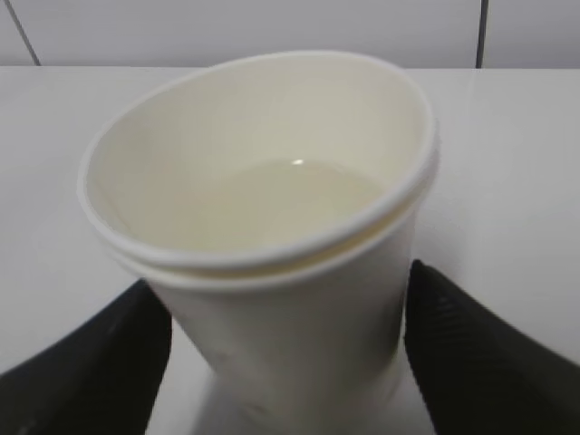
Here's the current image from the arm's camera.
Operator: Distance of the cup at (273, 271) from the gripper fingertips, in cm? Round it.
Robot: ~5 centimeters
